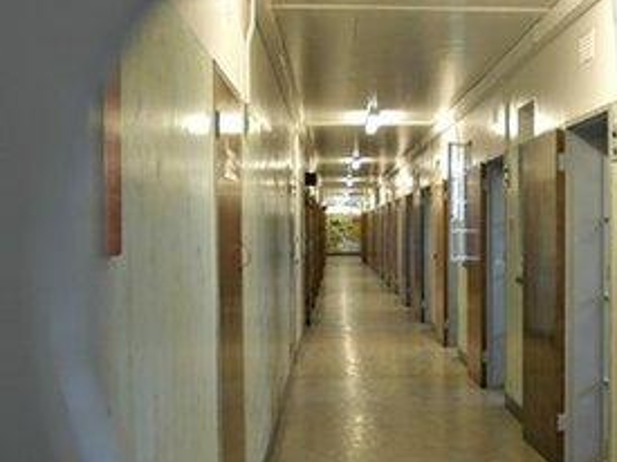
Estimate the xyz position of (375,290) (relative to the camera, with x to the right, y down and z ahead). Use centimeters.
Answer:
(139, 122, 1887)

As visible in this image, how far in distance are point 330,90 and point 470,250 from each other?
6.18 feet

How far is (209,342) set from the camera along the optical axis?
317 centimetres

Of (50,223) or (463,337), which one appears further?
(463,337)

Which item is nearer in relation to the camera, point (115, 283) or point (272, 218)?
point (115, 283)

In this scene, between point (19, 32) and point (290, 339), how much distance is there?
749 cm

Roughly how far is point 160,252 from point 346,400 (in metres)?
4.90

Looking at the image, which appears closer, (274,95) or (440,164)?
(274,95)

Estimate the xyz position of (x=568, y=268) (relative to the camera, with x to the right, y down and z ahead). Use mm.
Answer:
(1430, 202, 4983)

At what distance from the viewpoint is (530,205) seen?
567cm

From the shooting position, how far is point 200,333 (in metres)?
2.99

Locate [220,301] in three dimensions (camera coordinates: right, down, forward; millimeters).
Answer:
(-317, 262, 3440)

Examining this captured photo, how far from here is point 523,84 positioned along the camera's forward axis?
6.18 meters

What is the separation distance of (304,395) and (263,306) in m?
2.01

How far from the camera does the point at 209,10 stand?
315 cm

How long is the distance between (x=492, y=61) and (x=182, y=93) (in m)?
4.64

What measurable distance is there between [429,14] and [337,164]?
13469mm

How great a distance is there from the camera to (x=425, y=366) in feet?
28.5

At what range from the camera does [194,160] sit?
2847mm

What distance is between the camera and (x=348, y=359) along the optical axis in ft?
30.1

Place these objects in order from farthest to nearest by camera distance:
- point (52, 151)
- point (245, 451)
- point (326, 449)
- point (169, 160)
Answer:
point (326, 449)
point (245, 451)
point (169, 160)
point (52, 151)

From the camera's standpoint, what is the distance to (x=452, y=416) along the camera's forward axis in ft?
21.1

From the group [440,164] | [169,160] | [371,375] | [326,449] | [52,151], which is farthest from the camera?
[440,164]
